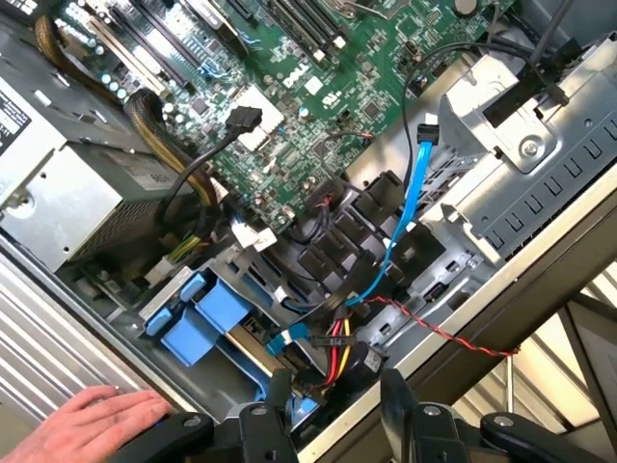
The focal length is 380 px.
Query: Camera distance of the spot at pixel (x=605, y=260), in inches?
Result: 8.6 in
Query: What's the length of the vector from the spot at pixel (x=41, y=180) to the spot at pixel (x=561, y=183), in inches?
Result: 13.7 in
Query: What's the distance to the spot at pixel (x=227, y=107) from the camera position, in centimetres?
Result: 35.2 cm
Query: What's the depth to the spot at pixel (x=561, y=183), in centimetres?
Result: 27.9 cm
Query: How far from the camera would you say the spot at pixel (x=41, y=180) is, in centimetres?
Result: 21.5 cm
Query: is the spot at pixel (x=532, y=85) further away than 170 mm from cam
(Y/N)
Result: Y
